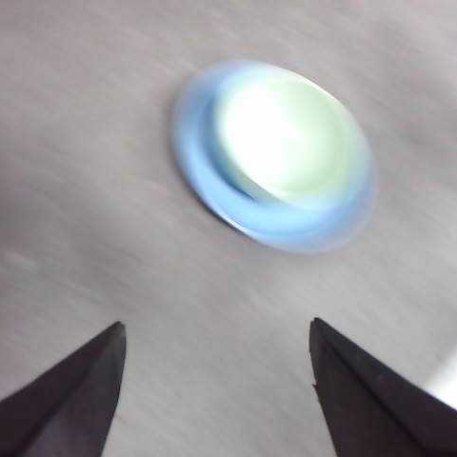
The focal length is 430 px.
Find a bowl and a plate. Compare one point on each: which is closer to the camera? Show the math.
Bowl: pixel (284, 138), depth ~ 45.3 cm
Plate: pixel (198, 177), depth ~ 38.8 cm
Comparison: 38.8 < 45.3
Closer to the camera: plate
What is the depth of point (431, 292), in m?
0.46
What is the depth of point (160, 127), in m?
0.41
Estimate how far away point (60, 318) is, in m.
0.32
